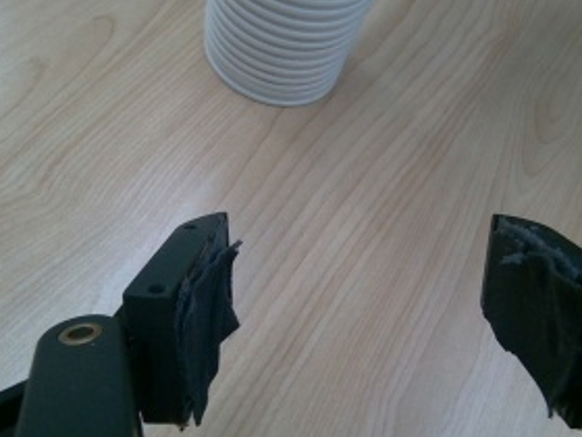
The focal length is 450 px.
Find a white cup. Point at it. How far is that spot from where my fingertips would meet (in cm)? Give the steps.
Where the fingertips would meet: pixel (354, 247), depth ≈ 11.2 cm
White cup: pixel (279, 32), depth ≈ 18.7 cm
Forward = object depth − fingertip depth = 18.7 − 11.2 = 7.5 cm
Right of the fingertips ≈ -2.4 cm
Down from the fingertips ≈ -8.8 cm
Straight-line distance = √(forward² + right² + down²) = √(7.5² + (-2.4)² + (-8.8)²) = 11.8 cm
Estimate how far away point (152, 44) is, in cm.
22.2
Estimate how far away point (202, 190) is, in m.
0.196
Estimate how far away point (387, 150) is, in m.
0.231
